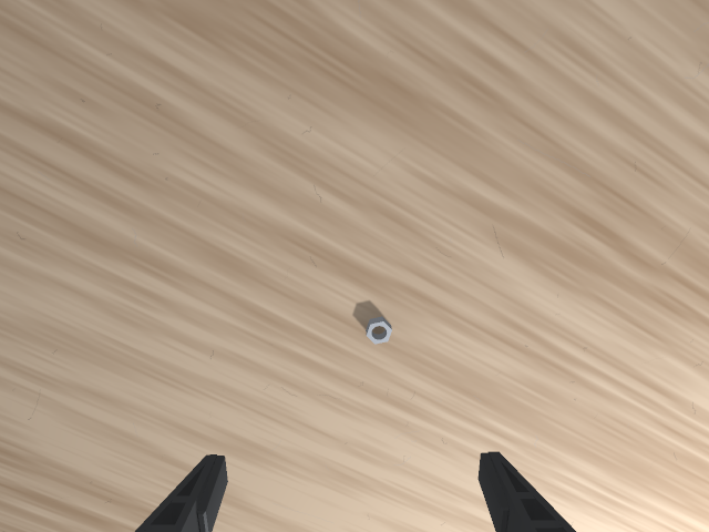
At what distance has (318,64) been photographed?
0.226 m

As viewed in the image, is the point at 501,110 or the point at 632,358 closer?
the point at 501,110

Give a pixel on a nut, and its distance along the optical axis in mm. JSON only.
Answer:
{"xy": [378, 337], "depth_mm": 270}

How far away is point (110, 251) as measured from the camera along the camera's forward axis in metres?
0.253

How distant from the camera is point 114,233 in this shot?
250 mm

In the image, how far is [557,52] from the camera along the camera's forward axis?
22.7cm

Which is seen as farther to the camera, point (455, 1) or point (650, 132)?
point (650, 132)

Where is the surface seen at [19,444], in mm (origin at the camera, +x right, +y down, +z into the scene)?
(-205, 109, 292)

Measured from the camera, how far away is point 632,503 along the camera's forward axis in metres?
0.322

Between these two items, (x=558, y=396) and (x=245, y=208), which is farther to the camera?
(x=558, y=396)

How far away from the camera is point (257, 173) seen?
242 mm

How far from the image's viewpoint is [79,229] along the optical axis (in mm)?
249

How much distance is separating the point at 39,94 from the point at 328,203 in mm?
146

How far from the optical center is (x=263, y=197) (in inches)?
9.70

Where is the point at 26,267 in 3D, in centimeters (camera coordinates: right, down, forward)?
(-17.5, 0.1, 25.5)

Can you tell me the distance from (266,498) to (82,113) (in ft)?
0.821

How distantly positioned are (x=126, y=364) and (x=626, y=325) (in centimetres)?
29.0

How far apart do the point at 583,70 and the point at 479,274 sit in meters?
0.112
